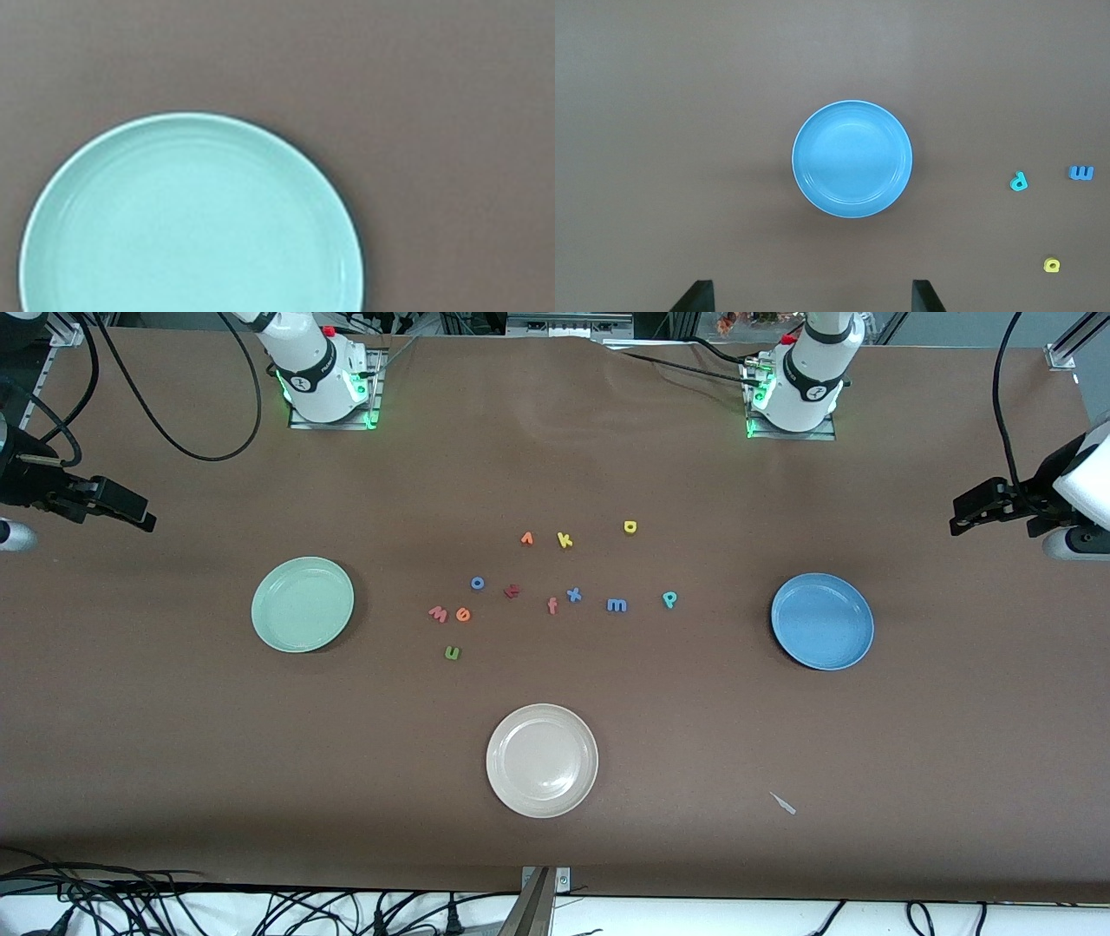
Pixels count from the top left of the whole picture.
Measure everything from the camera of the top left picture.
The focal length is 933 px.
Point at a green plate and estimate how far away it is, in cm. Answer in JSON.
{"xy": [191, 282], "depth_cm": 55.9}
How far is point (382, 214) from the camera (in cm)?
55.0
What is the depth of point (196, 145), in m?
0.536
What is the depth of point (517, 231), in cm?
55.0
